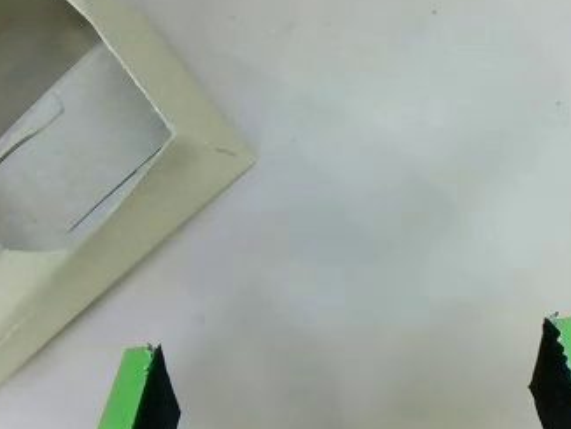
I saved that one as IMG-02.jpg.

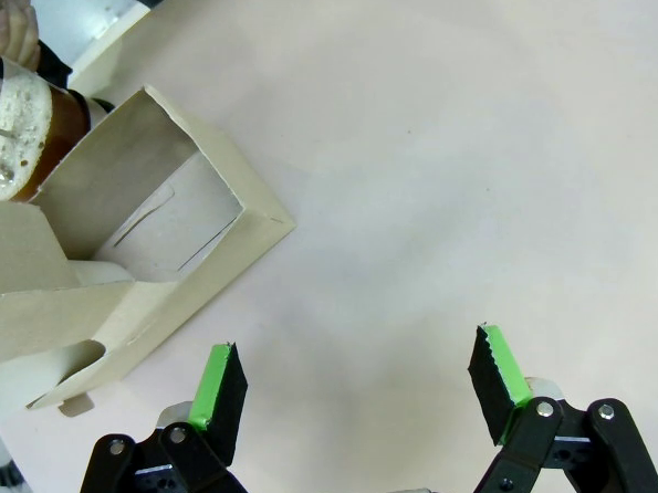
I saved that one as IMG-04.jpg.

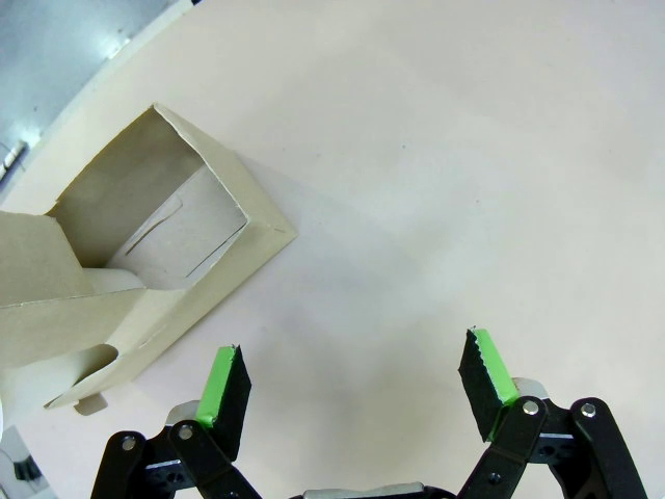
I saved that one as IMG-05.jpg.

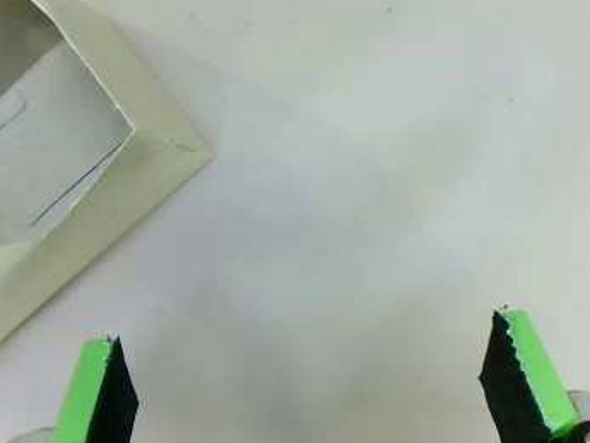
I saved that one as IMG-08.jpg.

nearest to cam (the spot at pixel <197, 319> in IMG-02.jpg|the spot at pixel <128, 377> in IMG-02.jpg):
the spot at pixel <128, 377> in IMG-02.jpg
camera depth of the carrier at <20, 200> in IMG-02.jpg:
26.4 cm
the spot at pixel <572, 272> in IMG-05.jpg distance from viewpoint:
21.6 cm
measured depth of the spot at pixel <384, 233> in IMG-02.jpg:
23.5 cm
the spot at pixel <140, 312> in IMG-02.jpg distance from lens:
25.3 cm
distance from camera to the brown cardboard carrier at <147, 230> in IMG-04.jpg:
26.0 cm
